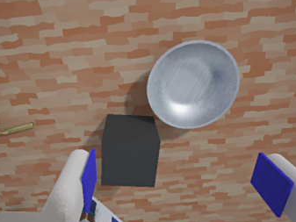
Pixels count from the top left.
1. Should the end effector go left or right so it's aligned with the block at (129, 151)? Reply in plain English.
Left.
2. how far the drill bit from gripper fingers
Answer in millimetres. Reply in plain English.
Looks like 247 mm.
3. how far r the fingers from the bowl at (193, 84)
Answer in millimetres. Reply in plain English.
About 158 mm straight-line.
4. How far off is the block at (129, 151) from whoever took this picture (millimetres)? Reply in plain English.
The depth is 208 mm.
